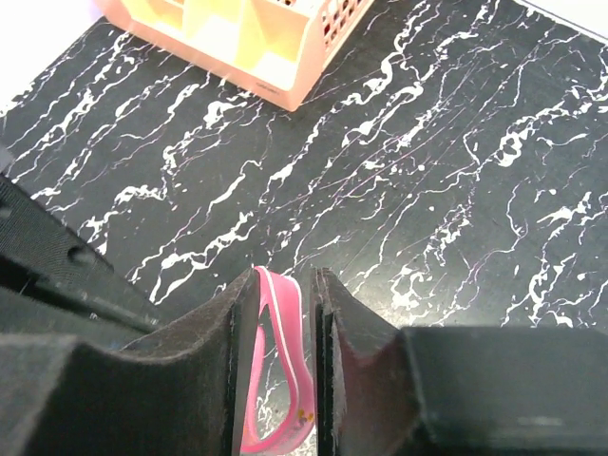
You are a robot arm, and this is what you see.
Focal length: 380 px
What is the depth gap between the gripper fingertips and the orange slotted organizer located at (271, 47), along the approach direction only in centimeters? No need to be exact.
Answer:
40
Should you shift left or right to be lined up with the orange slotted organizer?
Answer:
left
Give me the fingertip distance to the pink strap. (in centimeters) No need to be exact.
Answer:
1
